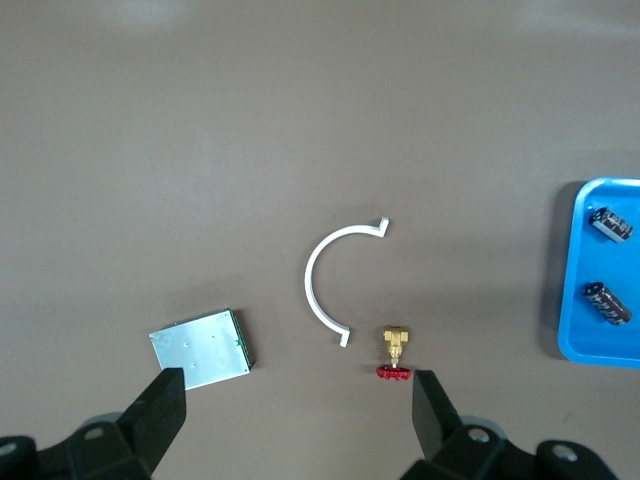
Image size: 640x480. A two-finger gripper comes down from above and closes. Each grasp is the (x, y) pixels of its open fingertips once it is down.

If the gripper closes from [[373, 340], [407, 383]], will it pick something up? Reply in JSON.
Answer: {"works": true}

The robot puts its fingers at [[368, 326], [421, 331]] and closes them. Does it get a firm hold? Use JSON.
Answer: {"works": true}

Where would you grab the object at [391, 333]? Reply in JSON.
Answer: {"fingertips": [[379, 348], [406, 350]]}

